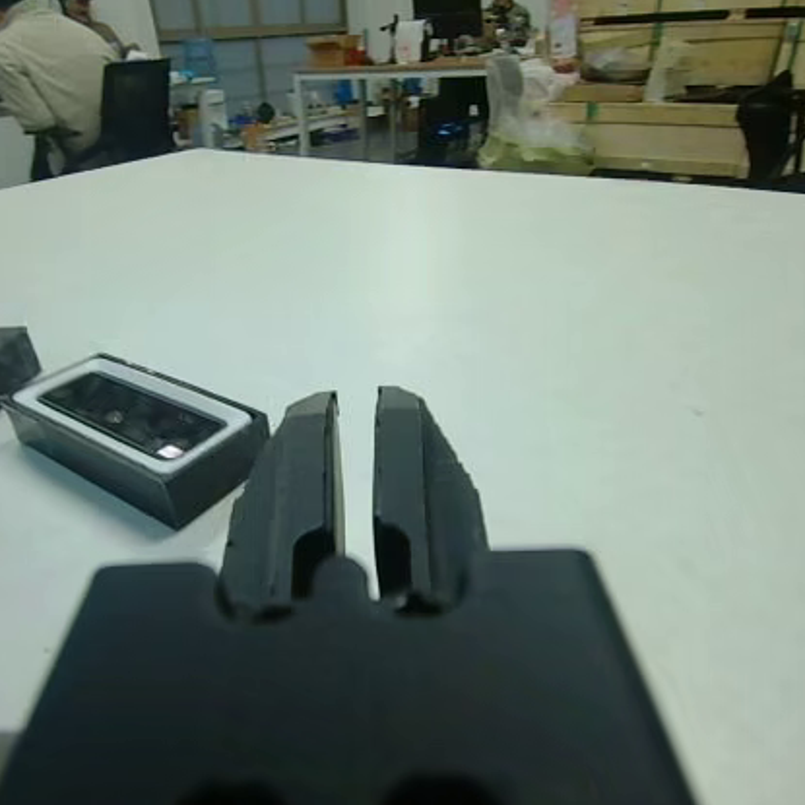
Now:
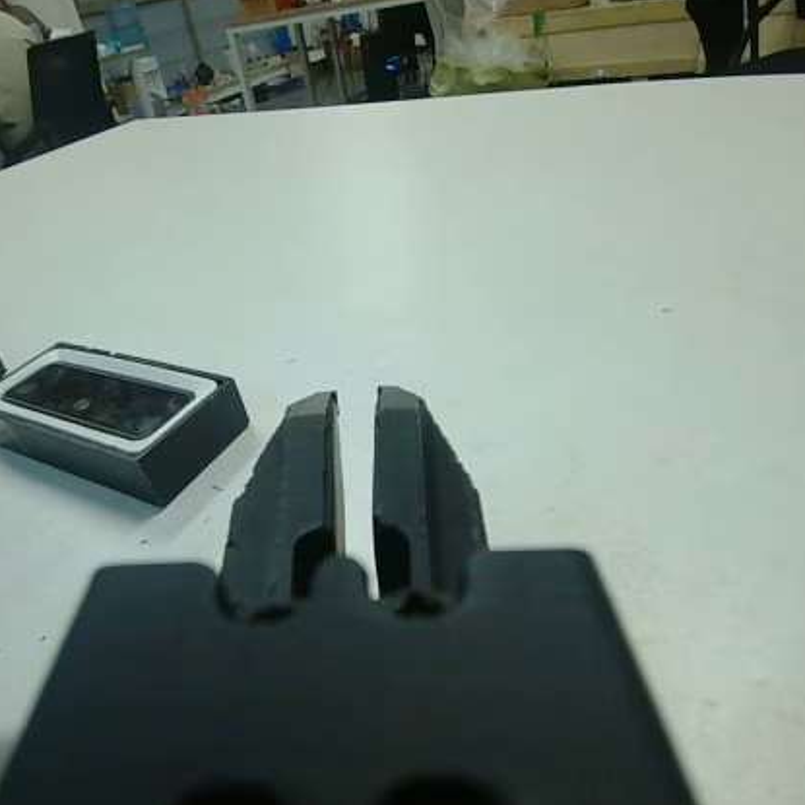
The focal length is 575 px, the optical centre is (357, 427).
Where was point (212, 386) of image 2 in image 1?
[245, 419]
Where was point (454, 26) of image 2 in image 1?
[511, 103]
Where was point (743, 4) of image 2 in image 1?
[791, 120]
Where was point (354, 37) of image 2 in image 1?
[413, 100]
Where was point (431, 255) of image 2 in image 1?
[469, 320]
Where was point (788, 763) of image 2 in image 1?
out of view
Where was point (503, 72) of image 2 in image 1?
[551, 152]
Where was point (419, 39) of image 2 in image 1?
[474, 110]
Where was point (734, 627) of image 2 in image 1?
[741, 744]
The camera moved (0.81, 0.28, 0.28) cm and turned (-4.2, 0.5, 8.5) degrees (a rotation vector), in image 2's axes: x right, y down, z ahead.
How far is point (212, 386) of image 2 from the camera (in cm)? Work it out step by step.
Same point in image 1: (245, 419)
Lens distortion: small
Without the rotation = (245, 419) rotated by (4.2, -0.5, -8.5) degrees = (236, 394)
Disparity in x = 236 - 212 = 24 px
Pixels from centre = 236 - 357 = -121 px
Depth = (focal length * move right - pixels from centre * move ahead) / disparity = (575 * 0.81 - (-121) * 0.28) / 24 = (465.75 - (-33.88)) / 24 = 499.63 / 24 = 20.8 cm
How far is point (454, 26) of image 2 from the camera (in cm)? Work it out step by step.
Same point in image 1: (511, 103)
Lens distortion: small
Without the rotation = (511, 103) rotated by (4.2, -0.5, -8.5) degrees = (458, 26)
Disparity in x = 458 - 454 = 4 px, too small to triangulate
Depth by eye ~ 210.7 cm
